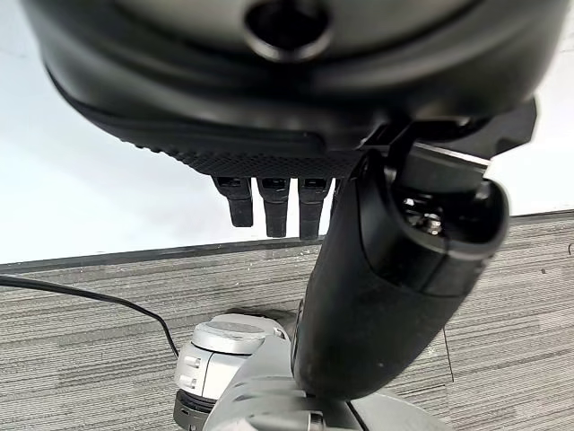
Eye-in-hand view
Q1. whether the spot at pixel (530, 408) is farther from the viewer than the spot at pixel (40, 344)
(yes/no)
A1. yes

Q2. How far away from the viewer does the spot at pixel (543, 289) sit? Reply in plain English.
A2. That's 69.4 centimetres.

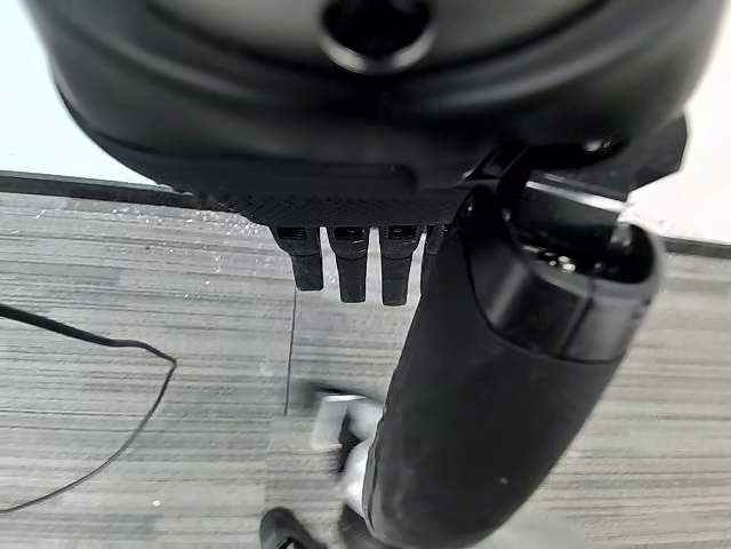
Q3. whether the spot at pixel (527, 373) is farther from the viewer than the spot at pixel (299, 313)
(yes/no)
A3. no

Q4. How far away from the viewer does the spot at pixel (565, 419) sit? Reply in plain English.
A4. That's 7.4 centimetres.

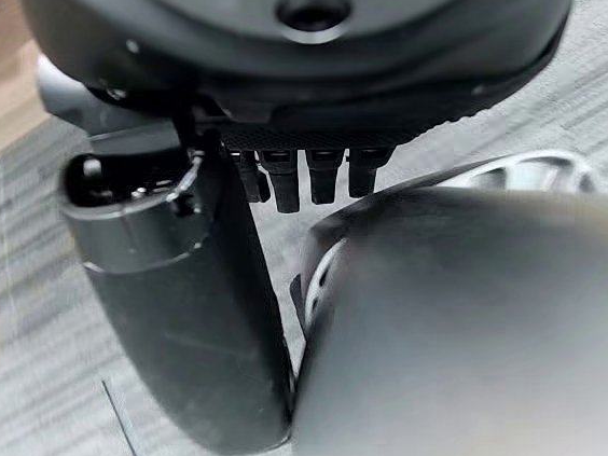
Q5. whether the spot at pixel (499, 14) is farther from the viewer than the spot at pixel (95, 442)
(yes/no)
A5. no

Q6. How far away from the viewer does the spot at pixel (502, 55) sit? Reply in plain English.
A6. That's 5.5 centimetres.

